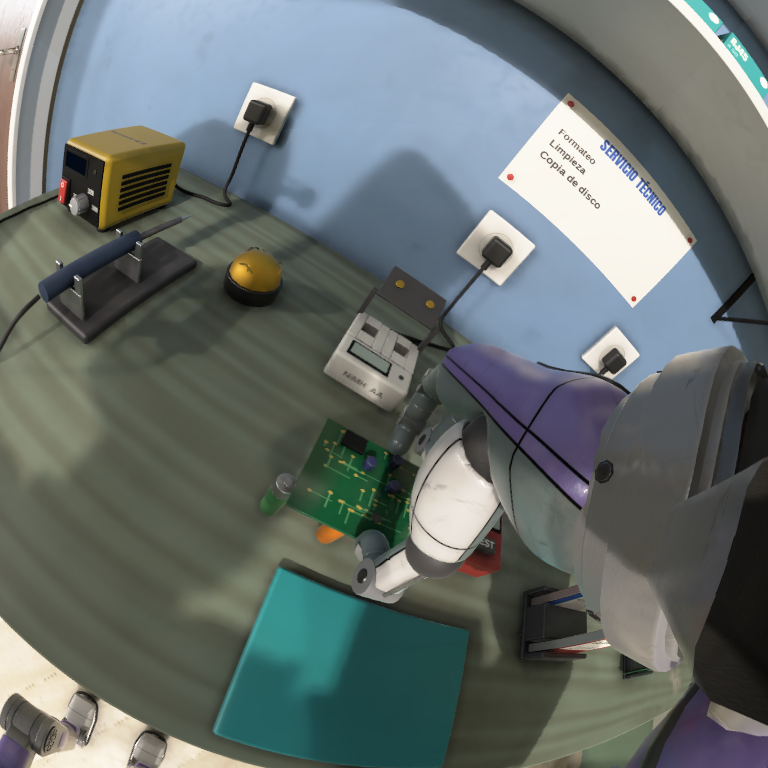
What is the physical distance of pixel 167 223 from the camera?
10.05 inches

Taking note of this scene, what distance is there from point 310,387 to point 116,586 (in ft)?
0.758

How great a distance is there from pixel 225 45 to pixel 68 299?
48.0 centimetres

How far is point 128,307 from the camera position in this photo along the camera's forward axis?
22.9 centimetres

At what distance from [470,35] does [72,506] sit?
2.038ft

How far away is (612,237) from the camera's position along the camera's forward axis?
0.374 meters

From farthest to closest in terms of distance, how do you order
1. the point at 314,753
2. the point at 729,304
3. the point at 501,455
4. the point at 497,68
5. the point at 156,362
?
the point at 729,304, the point at 497,68, the point at 156,362, the point at 314,753, the point at 501,455

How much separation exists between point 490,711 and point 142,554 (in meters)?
0.295

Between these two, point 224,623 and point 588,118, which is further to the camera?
point 588,118

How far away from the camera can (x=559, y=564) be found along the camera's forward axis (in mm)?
56

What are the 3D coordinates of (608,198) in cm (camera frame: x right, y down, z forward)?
(31.6, -26.1, 34.1)

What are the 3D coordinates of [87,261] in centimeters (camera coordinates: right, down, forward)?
(-23.4, -9.7, 17.5)

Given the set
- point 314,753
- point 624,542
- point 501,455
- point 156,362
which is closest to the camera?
point 624,542

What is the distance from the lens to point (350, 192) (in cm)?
43.3

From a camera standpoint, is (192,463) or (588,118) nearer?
(192,463)

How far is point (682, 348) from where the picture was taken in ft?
1.423

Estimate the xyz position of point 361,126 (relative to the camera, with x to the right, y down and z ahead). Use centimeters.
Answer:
(-3.1, -35.9, 36.5)

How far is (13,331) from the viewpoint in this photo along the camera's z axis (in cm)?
15.1

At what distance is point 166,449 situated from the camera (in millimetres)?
195

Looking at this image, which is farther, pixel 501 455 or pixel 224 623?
pixel 224 623

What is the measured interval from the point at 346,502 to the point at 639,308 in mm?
544

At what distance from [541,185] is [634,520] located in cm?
47.4

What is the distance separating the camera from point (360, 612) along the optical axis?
0.189 metres
